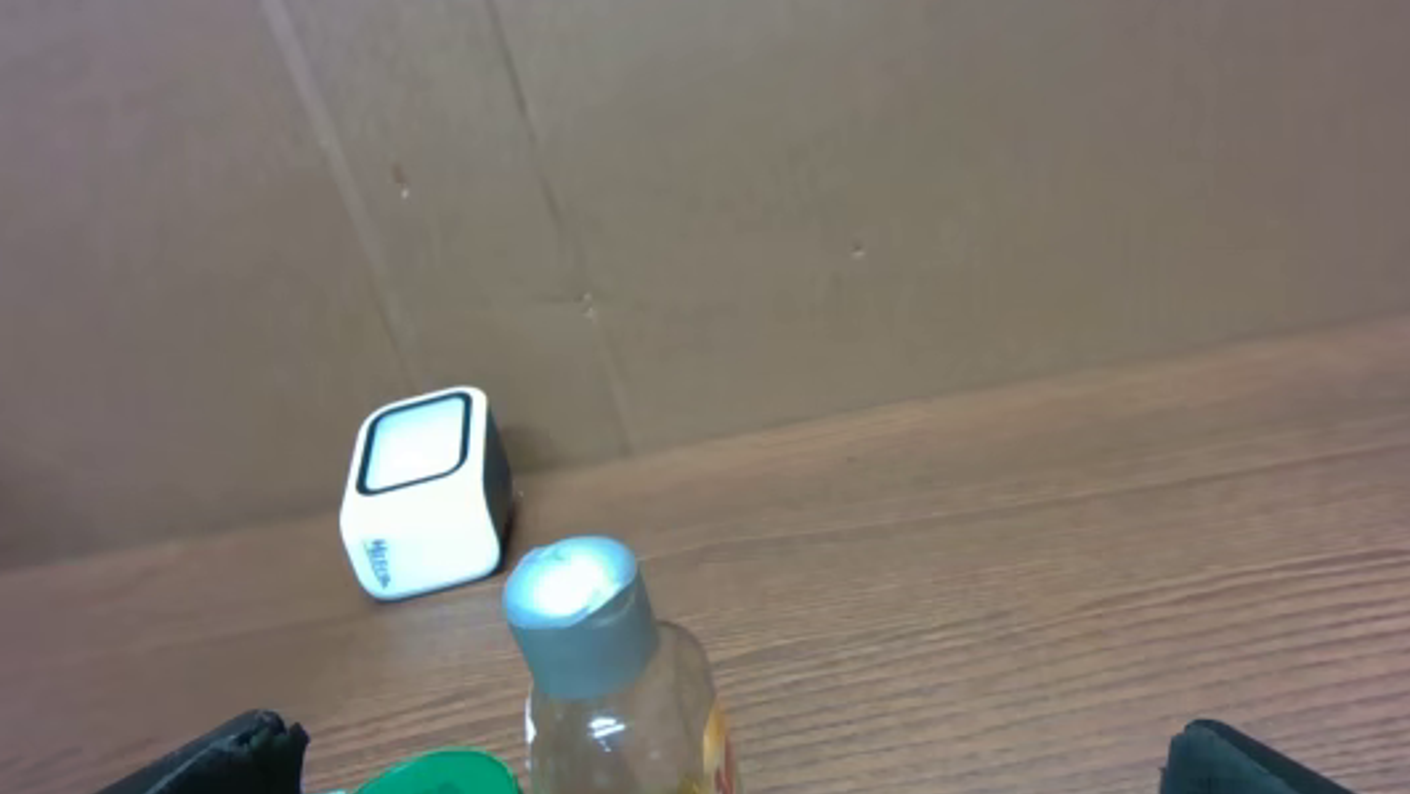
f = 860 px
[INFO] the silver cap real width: 29 mm
